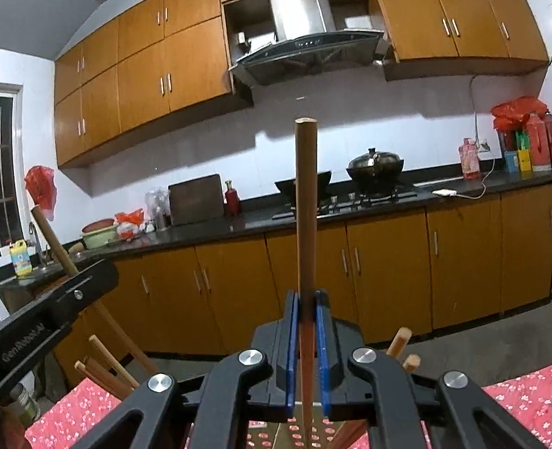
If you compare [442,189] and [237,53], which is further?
[237,53]

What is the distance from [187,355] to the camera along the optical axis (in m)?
1.700

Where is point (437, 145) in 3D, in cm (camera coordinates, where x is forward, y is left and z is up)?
(164.8, -103.2, 51.3)

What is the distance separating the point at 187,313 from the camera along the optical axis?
1.578 m

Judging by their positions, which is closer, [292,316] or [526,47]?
[292,316]

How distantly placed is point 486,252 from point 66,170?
3.016 meters

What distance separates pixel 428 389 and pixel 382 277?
1.348 metres

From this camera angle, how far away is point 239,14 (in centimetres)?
157.1

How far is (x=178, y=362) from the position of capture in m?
1.656

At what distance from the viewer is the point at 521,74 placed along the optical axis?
52.76 inches

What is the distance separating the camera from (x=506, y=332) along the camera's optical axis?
1.115 meters

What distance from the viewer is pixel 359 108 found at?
1.725 metres

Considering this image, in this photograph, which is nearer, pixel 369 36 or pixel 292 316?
pixel 292 316

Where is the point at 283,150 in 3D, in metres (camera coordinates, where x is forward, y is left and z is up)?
(1.877, -0.045, 0.482)

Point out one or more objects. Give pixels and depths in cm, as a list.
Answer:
- cabinets (155, 72): 157.8 cm

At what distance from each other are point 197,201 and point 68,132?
1260 millimetres

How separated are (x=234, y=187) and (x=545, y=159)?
203.5 cm

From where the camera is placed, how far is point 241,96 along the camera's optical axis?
5.389 ft
